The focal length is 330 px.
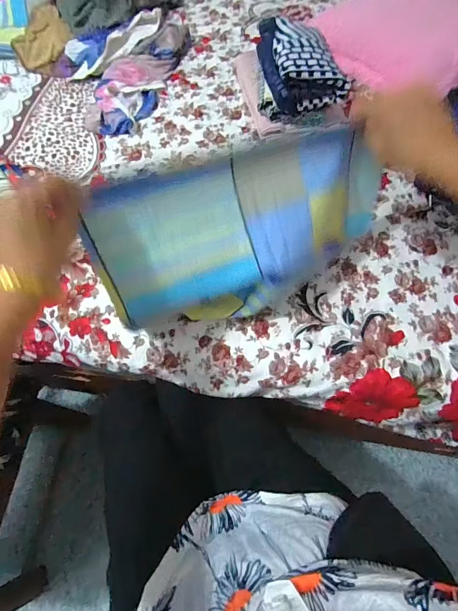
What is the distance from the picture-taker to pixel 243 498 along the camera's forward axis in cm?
41.0

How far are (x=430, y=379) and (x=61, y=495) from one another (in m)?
0.79

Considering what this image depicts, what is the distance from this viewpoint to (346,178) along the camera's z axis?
40.8 cm

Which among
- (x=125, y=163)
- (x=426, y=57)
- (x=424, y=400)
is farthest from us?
(x=426, y=57)

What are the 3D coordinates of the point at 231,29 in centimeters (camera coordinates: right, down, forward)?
(0.7, -63.9, 76.6)

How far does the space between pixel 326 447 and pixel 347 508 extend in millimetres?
411

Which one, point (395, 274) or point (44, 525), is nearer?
point (395, 274)

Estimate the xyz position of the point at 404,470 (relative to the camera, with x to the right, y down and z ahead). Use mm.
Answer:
(410, 385, 774)

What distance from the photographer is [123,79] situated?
0.65 meters

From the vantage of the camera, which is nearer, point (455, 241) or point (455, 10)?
point (455, 241)

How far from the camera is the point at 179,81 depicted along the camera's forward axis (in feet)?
2.24

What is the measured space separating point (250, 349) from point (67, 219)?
0.867 feet

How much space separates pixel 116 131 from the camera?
611mm

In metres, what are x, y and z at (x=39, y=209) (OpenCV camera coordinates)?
(-0.148, -0.075, 0.259)

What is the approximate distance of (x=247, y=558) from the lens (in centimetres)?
33.7

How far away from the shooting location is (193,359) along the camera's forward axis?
1.461 feet

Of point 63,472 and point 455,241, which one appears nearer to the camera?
point 455,241

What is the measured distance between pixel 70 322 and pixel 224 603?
362 mm

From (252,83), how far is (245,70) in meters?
0.07

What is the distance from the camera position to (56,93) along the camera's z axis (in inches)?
25.86

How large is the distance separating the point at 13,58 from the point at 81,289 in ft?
1.90

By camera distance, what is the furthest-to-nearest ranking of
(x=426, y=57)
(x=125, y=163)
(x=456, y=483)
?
(x=456, y=483) → (x=426, y=57) → (x=125, y=163)

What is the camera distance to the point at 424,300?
468 millimetres
